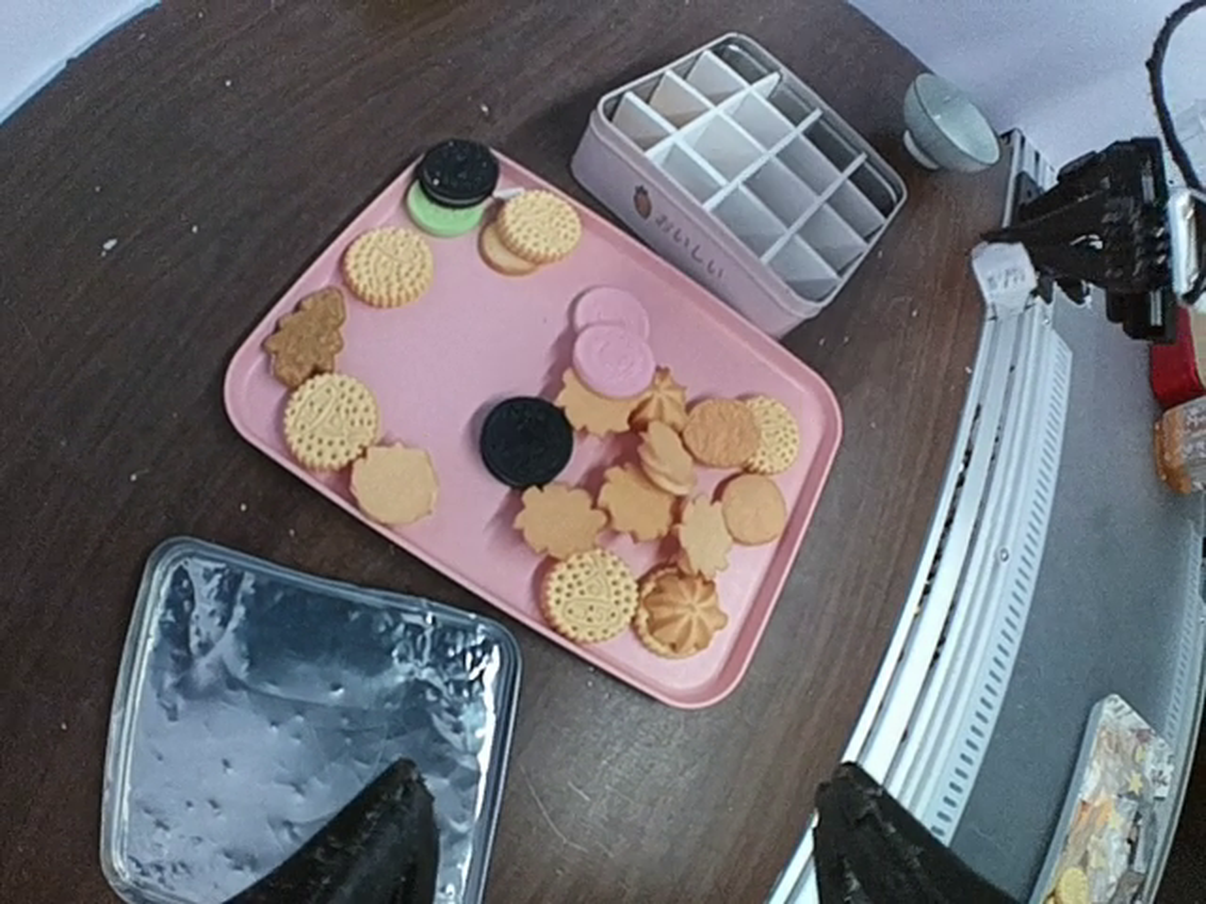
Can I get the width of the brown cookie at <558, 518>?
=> 3.9cm
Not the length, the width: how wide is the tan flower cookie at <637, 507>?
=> 4.0cm
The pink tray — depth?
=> 32.7cm
